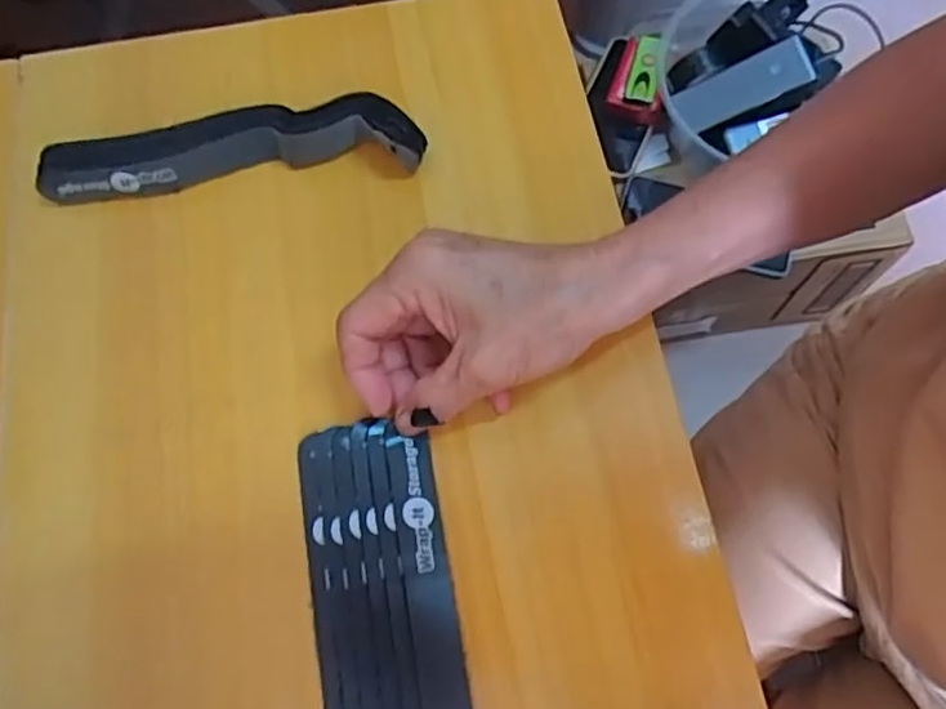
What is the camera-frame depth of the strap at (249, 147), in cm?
37.6
